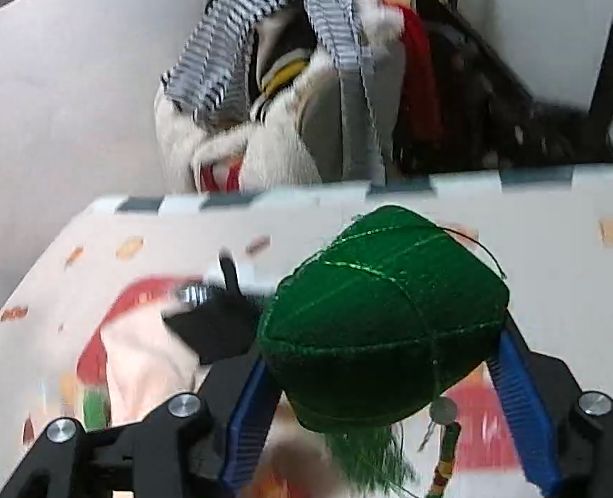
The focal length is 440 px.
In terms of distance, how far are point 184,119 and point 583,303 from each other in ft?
3.080

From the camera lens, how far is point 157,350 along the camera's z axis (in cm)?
32.0

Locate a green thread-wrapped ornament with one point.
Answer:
[382, 326]

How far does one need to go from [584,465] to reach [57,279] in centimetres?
70.4

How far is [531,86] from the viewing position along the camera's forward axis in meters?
1.144

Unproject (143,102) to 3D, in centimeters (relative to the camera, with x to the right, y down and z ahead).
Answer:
(-47.6, -39.7, 113.2)

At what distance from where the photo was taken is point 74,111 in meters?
1.040

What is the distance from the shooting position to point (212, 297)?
36.1 centimetres

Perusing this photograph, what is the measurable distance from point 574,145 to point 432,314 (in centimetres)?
98.1

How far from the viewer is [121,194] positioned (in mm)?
1214

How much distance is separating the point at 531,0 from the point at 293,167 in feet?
2.960

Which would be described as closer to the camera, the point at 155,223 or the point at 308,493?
the point at 308,493

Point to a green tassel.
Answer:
(372, 461)

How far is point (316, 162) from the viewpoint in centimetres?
76.4

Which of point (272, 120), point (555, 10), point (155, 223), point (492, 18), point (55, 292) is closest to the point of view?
point (55, 292)

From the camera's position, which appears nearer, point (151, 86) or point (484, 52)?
point (484, 52)

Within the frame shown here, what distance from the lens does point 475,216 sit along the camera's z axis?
0.486 meters

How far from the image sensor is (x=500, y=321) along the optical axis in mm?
100

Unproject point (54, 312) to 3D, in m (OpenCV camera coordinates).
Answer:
(-0.366, 0.096, 0.548)
